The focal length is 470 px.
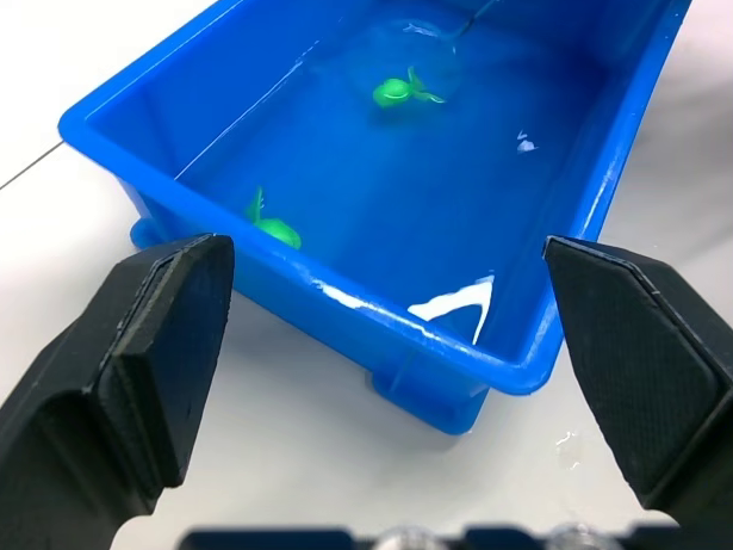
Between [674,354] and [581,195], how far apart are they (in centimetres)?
12.9

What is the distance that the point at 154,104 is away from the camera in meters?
0.194

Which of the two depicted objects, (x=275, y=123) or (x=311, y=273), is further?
(x=275, y=123)

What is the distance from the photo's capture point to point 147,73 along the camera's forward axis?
184 millimetres

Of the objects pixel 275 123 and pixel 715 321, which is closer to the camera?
pixel 715 321

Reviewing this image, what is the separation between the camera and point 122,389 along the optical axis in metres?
0.057

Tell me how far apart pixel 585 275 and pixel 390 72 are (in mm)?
243

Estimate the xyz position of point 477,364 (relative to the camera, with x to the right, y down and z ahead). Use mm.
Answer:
(32, 26, 136)

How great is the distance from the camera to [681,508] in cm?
6.3

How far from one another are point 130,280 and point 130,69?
15.5 centimetres

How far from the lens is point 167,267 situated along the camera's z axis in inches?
2.78

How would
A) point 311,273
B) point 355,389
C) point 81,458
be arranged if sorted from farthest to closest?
point 355,389 > point 311,273 > point 81,458

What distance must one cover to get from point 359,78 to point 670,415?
26.6cm

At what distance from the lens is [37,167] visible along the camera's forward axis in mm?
267

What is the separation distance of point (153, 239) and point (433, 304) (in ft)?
0.429

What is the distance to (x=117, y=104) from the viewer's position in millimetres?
178

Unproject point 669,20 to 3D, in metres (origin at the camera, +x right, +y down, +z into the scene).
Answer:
(0.151, -0.127, 0.230)

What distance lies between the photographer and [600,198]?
0.171 metres

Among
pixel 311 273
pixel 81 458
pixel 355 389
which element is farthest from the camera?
pixel 355 389

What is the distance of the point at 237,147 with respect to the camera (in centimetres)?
24.8

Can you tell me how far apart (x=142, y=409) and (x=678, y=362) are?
0.070 m

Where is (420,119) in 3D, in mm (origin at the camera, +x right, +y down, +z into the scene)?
(32, -92, 277)

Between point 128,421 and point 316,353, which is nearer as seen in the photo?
point 128,421
